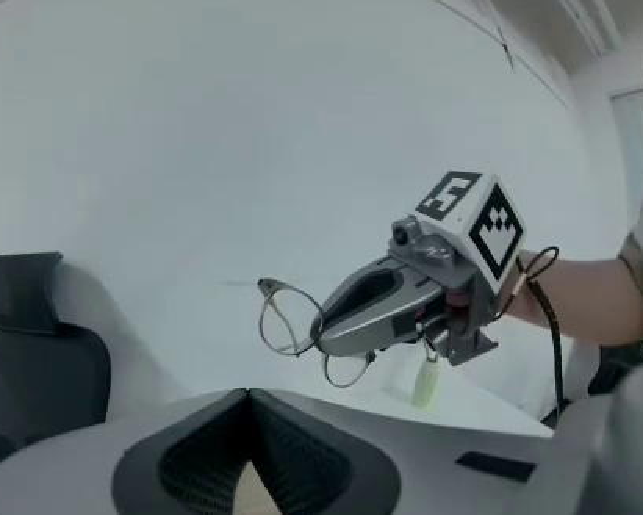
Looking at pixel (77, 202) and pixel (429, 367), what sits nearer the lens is pixel (77, 202).
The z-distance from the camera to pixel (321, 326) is 209 millimetres.
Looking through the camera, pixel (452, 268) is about 190 millimetres away.
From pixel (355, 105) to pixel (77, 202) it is 705 millimetres.
